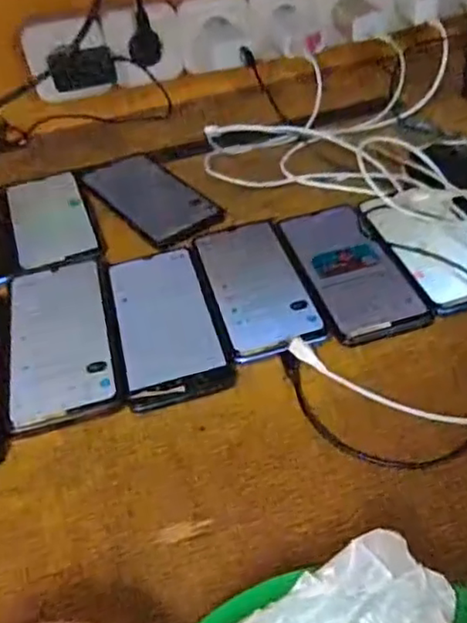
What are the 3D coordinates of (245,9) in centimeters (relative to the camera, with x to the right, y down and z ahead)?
(1.3, -33.2, 68.0)

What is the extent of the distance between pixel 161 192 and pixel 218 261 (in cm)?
14.0

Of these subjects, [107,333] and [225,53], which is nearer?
[107,333]

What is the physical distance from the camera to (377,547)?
0.28 metres

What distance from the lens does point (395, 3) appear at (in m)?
0.74

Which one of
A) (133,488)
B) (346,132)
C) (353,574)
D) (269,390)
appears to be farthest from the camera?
(346,132)

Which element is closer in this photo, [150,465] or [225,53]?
[150,465]

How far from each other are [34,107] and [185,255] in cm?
33.0

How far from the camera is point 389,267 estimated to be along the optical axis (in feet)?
1.60

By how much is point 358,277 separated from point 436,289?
0.06m

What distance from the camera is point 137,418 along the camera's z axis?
1.339 feet

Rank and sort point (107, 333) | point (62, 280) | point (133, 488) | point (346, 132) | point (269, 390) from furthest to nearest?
point (346, 132) > point (62, 280) > point (107, 333) > point (269, 390) > point (133, 488)

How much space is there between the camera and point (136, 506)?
1.192 ft

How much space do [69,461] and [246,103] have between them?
53.0 centimetres

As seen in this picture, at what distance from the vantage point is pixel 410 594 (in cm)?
27.3

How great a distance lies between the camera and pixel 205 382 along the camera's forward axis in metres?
0.42

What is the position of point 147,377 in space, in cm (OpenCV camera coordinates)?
(-6.0, 4.6, 42.9)

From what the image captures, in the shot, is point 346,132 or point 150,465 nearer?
point 150,465

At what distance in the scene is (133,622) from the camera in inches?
12.36

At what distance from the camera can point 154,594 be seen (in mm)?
324

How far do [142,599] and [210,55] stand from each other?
0.58m

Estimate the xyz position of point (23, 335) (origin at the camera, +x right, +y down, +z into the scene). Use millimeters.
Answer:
(-158, 18, 472)

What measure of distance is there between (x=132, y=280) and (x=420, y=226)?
0.796 feet
